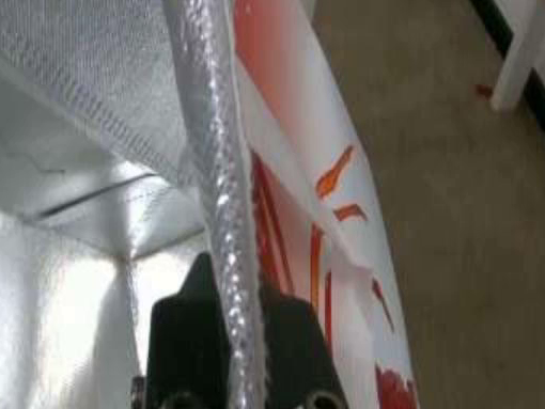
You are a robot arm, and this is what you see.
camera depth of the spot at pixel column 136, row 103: 0.17 m
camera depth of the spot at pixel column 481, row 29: 1.44 m
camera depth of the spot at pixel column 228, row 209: 0.11 m
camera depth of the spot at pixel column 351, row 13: 1.46 m
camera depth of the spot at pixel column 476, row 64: 1.38 m
